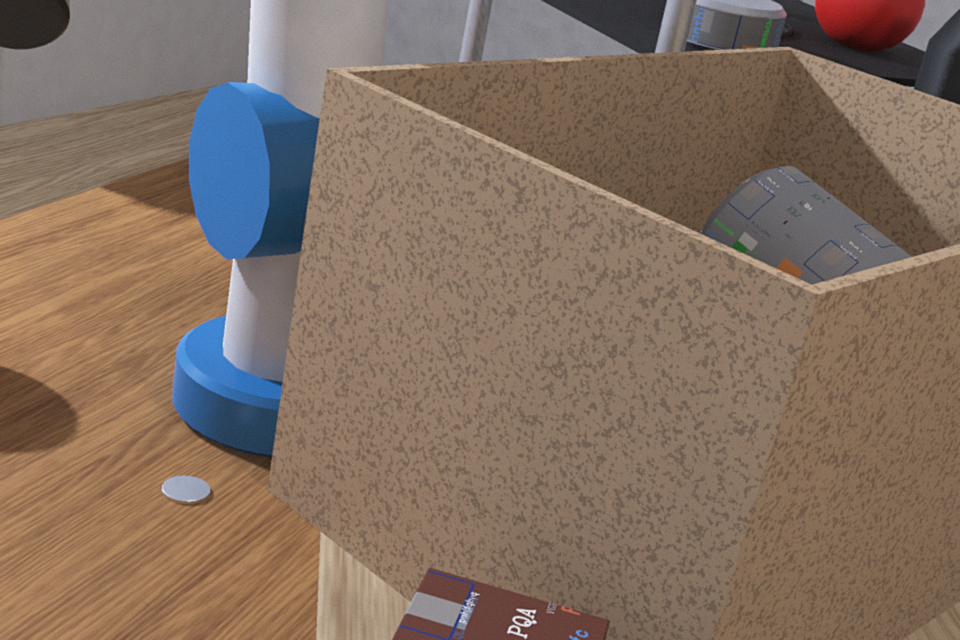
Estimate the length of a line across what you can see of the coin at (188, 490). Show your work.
True size ~ 2.3 cm
Opposite edges: (162, 490), (210, 490)
Size in pixels = 210 - 162 = 48 px
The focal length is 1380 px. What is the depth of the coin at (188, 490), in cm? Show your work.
Depth = focal length * true size / size in pixels = 1380 * 2.3 / 48 = 66.1 cm
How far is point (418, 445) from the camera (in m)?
0.613
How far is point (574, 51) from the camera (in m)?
4.228
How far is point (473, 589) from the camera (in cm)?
51.4
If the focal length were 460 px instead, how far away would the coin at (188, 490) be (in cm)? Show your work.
Depth = focal length * true size / size in pixels = 460 * 2.3 / 48 = 22.0 cm
